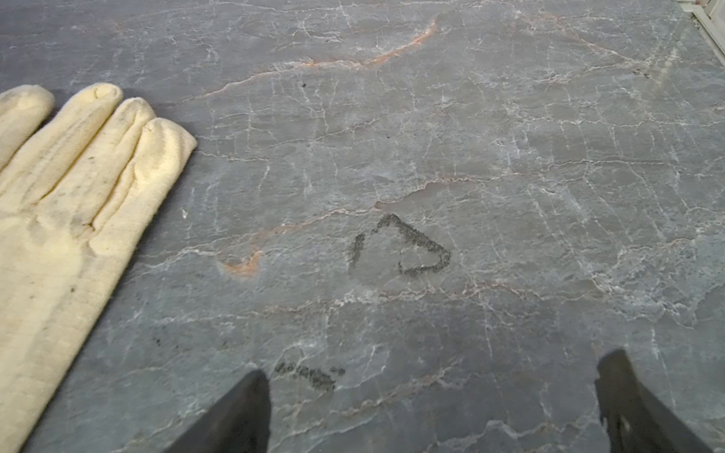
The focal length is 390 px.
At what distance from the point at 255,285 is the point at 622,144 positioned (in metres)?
0.213

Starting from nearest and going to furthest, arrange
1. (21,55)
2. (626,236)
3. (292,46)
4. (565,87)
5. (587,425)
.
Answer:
(587,425) → (626,236) → (565,87) → (292,46) → (21,55)

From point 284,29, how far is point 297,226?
178 millimetres

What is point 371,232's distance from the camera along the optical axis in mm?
201

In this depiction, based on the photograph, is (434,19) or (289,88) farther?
(434,19)

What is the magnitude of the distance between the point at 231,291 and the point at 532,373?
13.6 cm

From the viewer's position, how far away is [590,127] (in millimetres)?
215

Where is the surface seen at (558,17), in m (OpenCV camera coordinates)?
(0.159, -0.160, 0.277)

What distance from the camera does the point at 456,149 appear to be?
22.1cm

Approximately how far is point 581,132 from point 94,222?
0.264 meters

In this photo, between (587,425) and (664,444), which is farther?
(587,425)

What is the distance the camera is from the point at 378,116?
0.244 m

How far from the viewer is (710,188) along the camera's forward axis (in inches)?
7.14

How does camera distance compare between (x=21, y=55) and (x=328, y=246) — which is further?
(x=21, y=55)

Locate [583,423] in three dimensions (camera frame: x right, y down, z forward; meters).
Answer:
(0.084, 0.070, 0.144)

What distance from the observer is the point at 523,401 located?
0.152 m

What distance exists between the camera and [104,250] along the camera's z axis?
0.680 ft

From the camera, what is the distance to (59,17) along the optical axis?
0.352m

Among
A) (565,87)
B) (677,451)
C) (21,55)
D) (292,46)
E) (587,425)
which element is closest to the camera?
(677,451)

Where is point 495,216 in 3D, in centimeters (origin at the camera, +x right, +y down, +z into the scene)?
(7.0, -0.5, 19.5)

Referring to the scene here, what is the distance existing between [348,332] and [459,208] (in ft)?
0.258

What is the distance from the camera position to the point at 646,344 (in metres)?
0.153

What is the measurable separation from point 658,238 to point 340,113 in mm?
193
